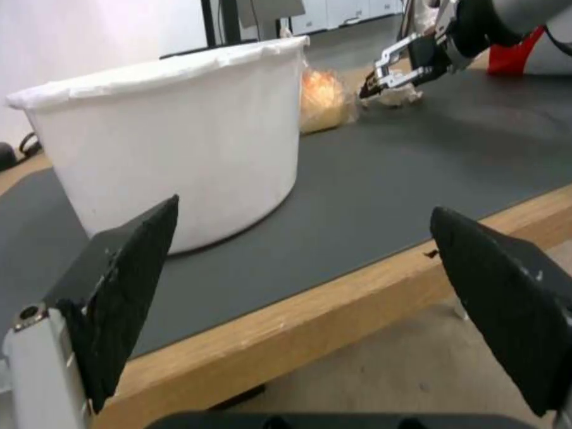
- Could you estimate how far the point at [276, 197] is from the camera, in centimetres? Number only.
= 24.5
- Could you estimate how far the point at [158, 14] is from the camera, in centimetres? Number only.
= 65.6
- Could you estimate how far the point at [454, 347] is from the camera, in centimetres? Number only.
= 114.2
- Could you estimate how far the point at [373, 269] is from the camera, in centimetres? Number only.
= 18.0
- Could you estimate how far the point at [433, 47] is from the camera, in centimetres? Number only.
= 39.9
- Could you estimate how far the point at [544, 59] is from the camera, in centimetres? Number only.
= 46.1
